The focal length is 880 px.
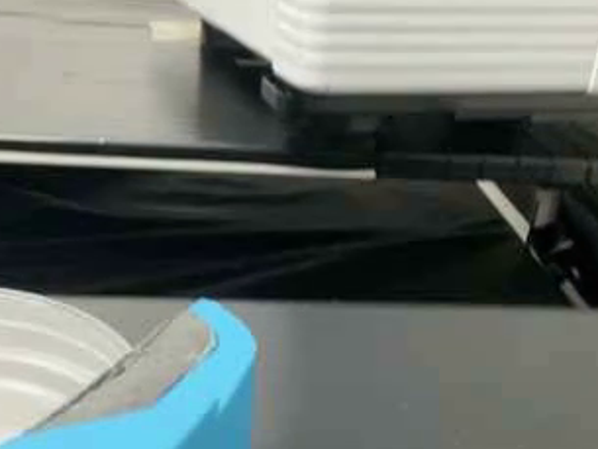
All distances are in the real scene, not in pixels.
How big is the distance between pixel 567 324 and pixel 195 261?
0.48 metres

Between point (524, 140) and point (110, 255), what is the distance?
37.6 cm

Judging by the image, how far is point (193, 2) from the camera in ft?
1.85

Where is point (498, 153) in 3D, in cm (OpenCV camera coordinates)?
(9.7, -3.4, 45.1)

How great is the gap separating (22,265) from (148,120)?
27.8cm

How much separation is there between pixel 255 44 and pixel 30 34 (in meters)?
0.33

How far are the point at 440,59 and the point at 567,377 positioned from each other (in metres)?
0.17

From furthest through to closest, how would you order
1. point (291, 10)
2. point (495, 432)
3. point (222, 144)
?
point (222, 144)
point (291, 10)
point (495, 432)

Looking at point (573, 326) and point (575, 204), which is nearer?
point (573, 326)

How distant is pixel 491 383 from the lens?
0.24 m

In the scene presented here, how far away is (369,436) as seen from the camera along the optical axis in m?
0.21

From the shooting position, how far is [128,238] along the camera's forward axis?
757 mm

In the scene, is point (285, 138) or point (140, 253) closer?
point (285, 138)

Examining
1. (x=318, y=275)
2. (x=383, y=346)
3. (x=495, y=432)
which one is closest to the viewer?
(x=495, y=432)

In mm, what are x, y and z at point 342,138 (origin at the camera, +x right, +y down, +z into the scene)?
(22, -45, 469)

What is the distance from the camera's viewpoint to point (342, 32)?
362 mm

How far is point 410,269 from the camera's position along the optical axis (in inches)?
29.43

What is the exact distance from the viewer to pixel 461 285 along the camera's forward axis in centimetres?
72.7

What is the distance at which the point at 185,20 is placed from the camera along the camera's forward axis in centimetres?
77.7

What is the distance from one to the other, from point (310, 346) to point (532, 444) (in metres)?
0.07

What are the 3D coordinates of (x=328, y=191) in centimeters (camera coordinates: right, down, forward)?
(2.9, -3.4, 90.2)

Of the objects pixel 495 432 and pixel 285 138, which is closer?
pixel 495 432

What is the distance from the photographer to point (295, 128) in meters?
0.48
